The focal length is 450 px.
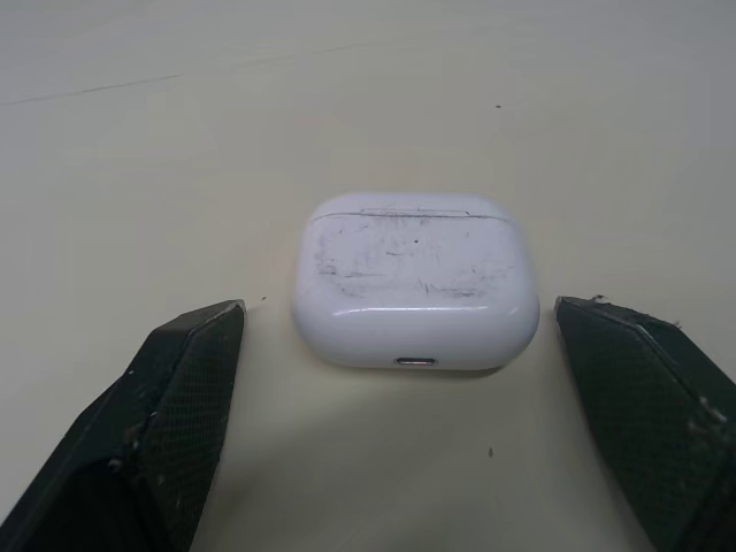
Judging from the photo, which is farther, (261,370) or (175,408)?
(261,370)

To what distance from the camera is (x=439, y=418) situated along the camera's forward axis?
93 millimetres

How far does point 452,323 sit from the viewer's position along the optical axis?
85 millimetres

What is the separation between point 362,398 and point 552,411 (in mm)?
40

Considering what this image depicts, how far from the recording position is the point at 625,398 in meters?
0.072

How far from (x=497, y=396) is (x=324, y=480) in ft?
0.130

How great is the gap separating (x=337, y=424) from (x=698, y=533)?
61 millimetres

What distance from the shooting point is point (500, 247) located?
9.4 cm

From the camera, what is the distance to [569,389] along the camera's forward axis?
0.308 feet

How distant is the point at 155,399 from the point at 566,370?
3.22 inches

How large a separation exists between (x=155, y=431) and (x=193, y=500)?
0.058 feet

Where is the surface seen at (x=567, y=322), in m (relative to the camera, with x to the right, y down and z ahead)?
(0.040, 0.010, 0.089)

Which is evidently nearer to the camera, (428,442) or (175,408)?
(175,408)

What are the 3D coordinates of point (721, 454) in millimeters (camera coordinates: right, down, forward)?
(46, 23, 57)

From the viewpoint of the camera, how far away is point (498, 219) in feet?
0.324

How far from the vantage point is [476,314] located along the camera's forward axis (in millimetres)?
85

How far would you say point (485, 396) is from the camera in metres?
0.096

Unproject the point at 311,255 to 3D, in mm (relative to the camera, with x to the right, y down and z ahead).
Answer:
(-11, -4, 94)

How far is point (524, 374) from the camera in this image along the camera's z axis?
3.86 inches

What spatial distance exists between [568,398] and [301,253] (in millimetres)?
64

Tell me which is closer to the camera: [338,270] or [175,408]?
[175,408]
